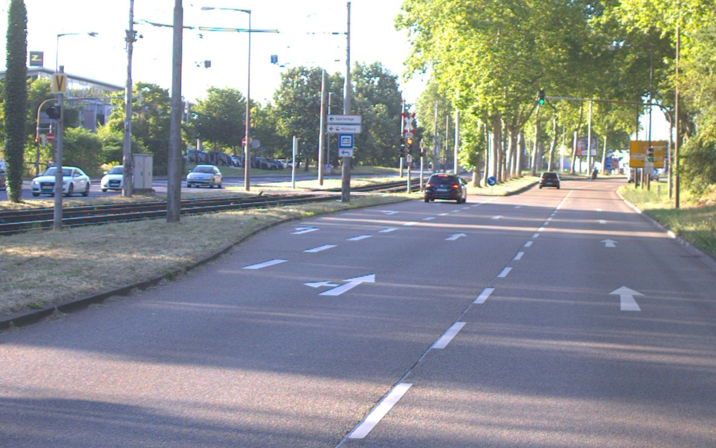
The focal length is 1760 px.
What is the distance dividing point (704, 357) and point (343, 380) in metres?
4.42

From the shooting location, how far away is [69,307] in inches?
702

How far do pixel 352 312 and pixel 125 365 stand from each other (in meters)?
6.20

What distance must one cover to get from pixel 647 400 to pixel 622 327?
6.29m

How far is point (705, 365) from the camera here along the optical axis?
15.6 meters

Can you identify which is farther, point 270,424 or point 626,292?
point 626,292

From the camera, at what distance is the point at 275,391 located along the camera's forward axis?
1247 centimetres

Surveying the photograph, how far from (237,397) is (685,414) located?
3063 millimetres

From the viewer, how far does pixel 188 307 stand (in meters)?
19.5

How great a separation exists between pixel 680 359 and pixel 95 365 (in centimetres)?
551

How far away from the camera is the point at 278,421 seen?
1091cm

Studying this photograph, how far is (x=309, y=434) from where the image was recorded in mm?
10422

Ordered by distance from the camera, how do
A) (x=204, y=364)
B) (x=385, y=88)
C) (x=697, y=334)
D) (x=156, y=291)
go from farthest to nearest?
(x=385, y=88) → (x=156, y=291) → (x=697, y=334) → (x=204, y=364)

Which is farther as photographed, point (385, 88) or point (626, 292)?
point (385, 88)

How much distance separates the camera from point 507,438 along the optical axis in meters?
10.7

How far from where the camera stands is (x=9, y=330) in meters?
15.7

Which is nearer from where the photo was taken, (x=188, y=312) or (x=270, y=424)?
(x=270, y=424)

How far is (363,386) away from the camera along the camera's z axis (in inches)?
511

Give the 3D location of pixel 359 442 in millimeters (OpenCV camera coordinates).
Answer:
(9, 1261, 10284)

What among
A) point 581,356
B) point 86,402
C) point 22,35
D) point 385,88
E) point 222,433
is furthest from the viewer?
point 385,88

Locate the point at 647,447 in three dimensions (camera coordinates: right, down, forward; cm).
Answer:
(170, 131, 1046)

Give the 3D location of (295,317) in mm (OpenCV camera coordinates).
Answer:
(-661, 981, 18634)

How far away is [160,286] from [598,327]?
6054 mm
